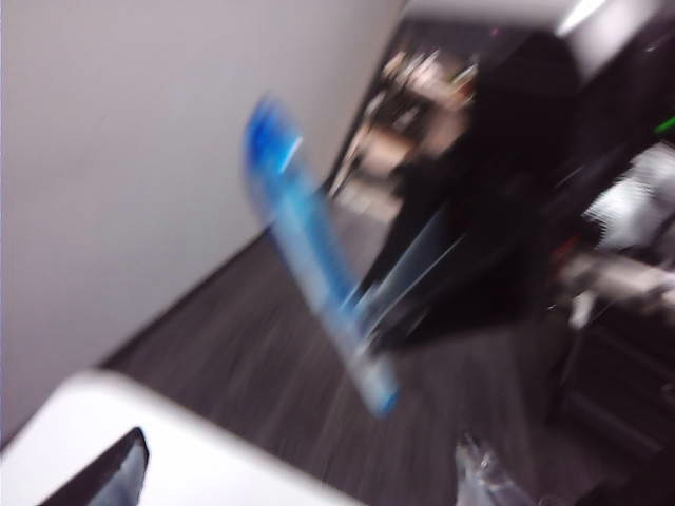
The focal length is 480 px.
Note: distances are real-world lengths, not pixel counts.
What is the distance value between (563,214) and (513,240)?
0.025m

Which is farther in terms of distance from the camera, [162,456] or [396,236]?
[162,456]

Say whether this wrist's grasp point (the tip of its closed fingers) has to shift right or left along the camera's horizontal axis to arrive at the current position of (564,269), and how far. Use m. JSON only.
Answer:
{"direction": "right", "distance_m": 0.099}

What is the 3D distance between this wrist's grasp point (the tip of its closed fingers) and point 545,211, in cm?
13.4

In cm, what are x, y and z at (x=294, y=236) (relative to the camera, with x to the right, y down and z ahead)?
(-1.4, -0.5, 13.0)

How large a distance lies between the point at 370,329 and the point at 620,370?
6.431ft

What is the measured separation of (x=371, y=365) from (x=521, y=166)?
0.348 feet

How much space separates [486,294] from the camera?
0.196 meters

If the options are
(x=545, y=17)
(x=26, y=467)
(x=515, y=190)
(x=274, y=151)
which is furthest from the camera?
(x=26, y=467)

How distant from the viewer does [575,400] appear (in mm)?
1624

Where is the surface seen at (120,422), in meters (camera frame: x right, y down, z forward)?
(-0.273, 0.203, 0.582)

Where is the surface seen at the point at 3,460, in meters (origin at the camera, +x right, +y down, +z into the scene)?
(-0.350, 0.211, 0.487)

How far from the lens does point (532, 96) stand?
0.576 feet

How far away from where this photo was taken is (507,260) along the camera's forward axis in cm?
18.6

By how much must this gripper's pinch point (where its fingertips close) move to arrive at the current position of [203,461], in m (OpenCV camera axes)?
(-0.164, 0.213, 0.488)

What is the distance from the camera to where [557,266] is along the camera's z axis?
0.195 m

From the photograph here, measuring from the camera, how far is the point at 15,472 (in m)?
0.481

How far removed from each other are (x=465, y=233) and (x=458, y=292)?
1.10 inches

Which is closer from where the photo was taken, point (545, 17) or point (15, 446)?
point (545, 17)

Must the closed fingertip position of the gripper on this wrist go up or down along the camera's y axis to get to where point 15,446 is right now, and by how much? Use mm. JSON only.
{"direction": "down", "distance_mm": 165}

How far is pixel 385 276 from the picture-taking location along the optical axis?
0.190 metres

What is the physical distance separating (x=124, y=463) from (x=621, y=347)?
6.909 ft

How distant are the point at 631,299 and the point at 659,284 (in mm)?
12

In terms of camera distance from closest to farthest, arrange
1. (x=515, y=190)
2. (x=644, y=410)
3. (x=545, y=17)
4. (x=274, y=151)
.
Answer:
1. (x=274, y=151)
2. (x=545, y=17)
3. (x=515, y=190)
4. (x=644, y=410)

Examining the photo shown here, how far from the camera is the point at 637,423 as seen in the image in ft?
5.256

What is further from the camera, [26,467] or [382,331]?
[26,467]

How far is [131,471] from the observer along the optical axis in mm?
89
